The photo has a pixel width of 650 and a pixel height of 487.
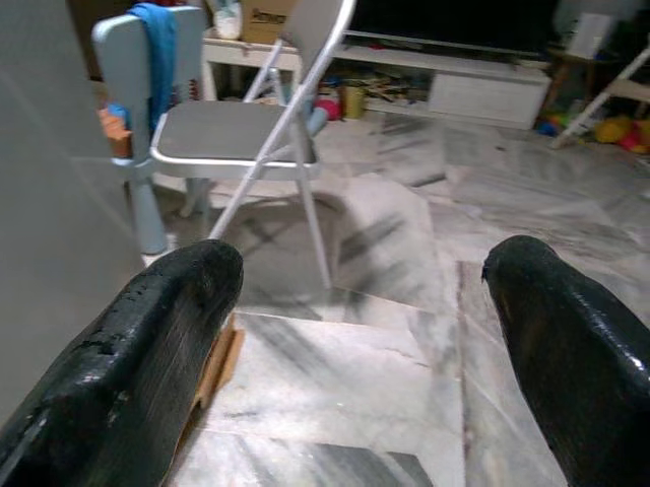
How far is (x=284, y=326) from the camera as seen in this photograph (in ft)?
3.430

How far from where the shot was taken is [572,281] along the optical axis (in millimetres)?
73

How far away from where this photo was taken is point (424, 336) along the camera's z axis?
105.4cm

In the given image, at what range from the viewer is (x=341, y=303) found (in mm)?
1117

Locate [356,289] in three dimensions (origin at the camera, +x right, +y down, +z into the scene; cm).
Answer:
(8.9, 14.1, 116.1)

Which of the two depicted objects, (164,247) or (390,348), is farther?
(164,247)

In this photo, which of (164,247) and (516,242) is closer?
(516,242)

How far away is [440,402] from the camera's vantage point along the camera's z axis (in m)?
0.918

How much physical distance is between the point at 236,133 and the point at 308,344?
0.543 metres

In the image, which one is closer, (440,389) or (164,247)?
(440,389)

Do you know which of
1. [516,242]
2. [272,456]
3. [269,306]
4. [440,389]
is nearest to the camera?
[516,242]

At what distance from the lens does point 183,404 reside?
0.074m

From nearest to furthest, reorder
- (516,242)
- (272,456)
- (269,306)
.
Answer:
1. (516,242)
2. (272,456)
3. (269,306)

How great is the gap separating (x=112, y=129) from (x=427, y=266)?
38.55 inches

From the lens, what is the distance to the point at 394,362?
987 millimetres

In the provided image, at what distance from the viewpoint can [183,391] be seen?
7.3cm

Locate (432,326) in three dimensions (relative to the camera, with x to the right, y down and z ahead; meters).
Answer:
(0.283, 0.229, 1.082)

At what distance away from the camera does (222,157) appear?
2.895 ft

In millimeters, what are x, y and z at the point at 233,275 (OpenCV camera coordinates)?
(-21, 8, 93)

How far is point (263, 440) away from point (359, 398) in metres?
0.225

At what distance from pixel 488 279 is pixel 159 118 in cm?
109.5

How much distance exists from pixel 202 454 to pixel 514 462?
2.076ft

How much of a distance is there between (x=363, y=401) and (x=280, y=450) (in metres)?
0.206
